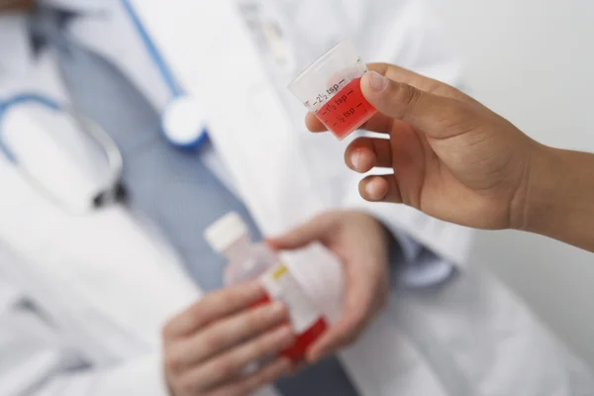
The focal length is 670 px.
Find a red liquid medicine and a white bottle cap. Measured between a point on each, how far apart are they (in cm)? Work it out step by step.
Red liquid medicine: at (268, 278), depth ~ 47.6 cm
White bottle cap: at (226, 231), depth ~ 45.7 cm
Offset across the image ~ 4.5 cm
Depth offset = 47.6 - 45.7 = 1.9 cm
Straight-line distance = sqrt(offset across the image**2 + depth offset**2) = sqrt(4.5**2 + 1.9**2) = 4.9 cm
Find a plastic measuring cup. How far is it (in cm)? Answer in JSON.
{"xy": [335, 90], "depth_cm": 34.7}
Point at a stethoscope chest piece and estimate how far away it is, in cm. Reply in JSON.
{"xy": [184, 123], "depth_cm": 60.5}
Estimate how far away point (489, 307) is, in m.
0.510
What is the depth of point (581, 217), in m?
0.391
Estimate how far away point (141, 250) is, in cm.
56.5
